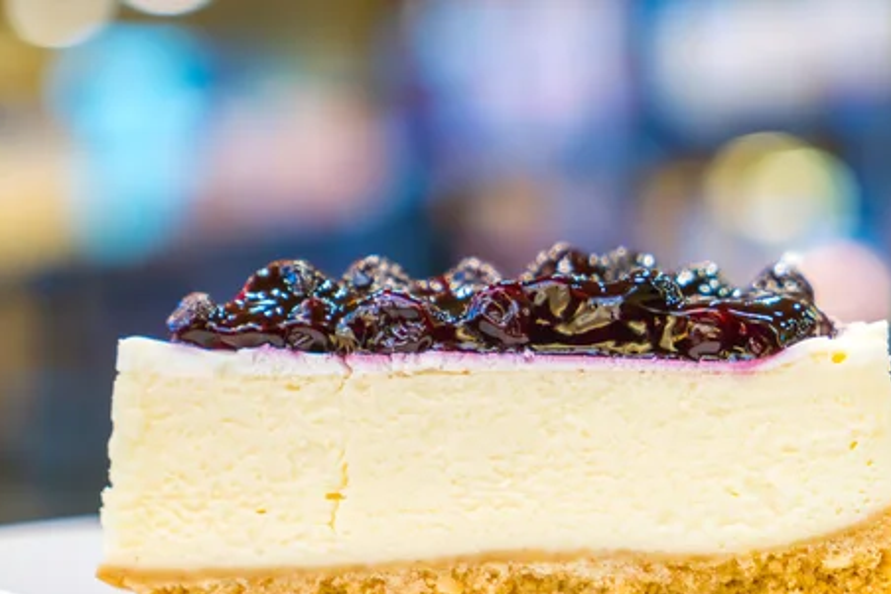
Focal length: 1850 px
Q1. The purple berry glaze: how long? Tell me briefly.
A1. Somewhere around 8.9 centimetres.

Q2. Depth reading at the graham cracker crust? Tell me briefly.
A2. That's 25.9 centimetres.

